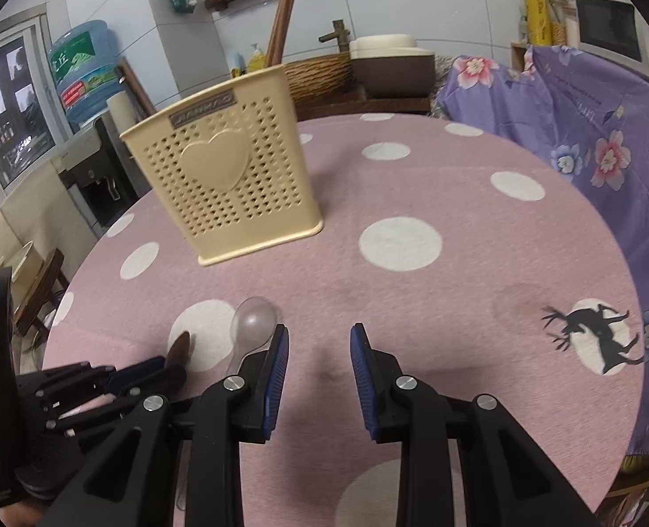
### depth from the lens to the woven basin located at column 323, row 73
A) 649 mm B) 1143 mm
A)

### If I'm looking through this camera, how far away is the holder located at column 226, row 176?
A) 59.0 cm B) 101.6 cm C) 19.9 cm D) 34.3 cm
C)

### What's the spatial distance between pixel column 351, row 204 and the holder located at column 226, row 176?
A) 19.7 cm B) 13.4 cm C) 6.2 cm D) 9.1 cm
B)

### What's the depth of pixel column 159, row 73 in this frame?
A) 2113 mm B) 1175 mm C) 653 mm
C)

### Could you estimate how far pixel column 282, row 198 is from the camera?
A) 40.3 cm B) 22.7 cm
B)

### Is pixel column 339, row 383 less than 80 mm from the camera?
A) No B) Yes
A)

